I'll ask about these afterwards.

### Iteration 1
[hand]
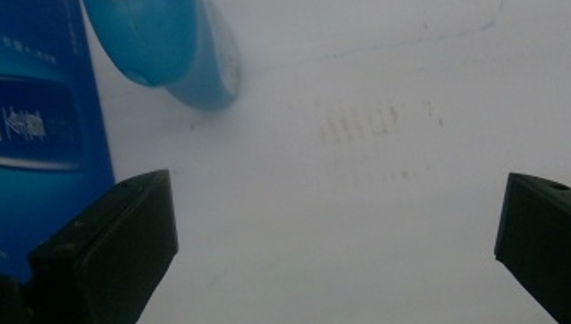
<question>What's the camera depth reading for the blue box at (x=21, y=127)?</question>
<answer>Approximately 9.5 inches</answer>

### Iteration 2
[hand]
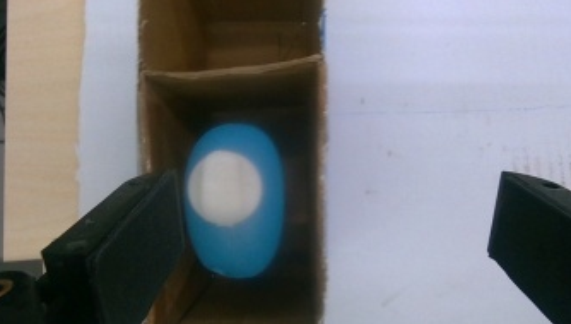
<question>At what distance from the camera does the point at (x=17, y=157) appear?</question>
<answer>Approximately 14.9 inches</answer>

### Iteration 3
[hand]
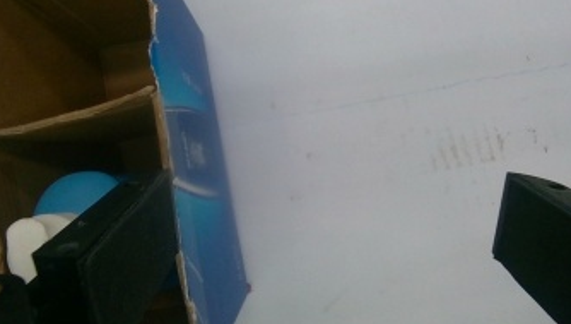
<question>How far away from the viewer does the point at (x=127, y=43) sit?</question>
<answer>Approximately 13.3 inches</answer>
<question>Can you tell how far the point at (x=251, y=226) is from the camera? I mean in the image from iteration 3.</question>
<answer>Approximately 14.1 inches</answer>
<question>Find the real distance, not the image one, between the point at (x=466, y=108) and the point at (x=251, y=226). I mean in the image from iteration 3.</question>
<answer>Approximately 9.4 inches</answer>
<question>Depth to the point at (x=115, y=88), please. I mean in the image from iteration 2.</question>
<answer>Approximately 14.9 inches</answer>
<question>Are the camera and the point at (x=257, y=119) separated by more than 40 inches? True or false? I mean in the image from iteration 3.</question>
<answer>False</answer>
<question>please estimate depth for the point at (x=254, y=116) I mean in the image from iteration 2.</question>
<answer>Approximately 13.8 inches</answer>
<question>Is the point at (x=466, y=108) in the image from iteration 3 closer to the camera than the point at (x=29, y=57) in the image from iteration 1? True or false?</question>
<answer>False</answer>
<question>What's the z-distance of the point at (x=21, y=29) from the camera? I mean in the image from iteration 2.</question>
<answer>Approximately 15.3 inches</answer>
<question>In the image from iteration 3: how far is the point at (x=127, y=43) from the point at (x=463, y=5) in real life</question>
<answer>Approximately 12.9 inches</answer>
